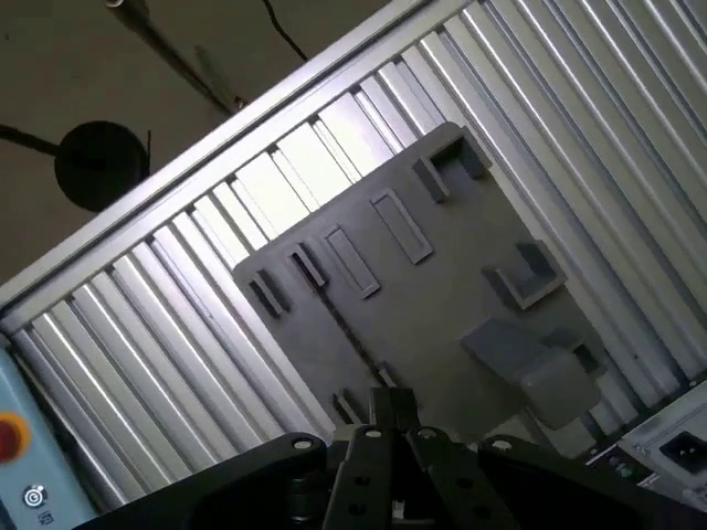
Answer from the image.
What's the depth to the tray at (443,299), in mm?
About 331 mm
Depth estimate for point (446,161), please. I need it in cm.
About 32.7 cm
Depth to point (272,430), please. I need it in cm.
About 34.2 cm
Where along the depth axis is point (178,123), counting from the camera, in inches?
About 44.5 in
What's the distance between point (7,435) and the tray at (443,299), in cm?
About 32.2 cm
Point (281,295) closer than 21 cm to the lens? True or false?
False
